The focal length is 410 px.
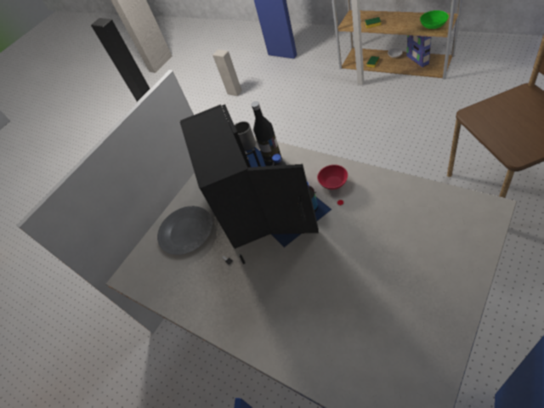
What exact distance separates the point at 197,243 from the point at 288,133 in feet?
5.059

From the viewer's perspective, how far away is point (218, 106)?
4.652 ft

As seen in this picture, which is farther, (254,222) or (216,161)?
(254,222)

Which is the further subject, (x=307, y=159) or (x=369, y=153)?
(x=369, y=153)

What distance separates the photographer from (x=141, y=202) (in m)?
1.823

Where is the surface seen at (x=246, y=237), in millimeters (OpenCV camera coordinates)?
(-88, 118, 1445)

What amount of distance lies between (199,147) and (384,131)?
66.28 inches

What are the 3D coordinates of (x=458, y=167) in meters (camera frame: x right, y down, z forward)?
(1.071, -0.207, 2.364)

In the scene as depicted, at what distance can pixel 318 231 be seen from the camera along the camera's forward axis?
4.663 ft

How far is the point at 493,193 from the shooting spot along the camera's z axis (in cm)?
221.3

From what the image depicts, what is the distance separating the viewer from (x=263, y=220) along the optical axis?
1406 millimetres

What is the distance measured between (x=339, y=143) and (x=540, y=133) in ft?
3.769

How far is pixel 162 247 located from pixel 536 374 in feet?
4.072

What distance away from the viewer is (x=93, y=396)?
202.8 cm

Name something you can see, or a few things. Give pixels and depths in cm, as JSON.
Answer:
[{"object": "plate", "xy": [184, 229], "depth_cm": 157.2}, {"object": "mug", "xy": [246, 136], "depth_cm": 170.6}, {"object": "bowl", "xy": [332, 177], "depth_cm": 156.5}, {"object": "bottle", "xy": [264, 135], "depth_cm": 152.8}]

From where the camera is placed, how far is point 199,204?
1.640m

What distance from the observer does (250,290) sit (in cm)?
135.9

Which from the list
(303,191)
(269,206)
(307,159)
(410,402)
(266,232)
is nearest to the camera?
(410,402)
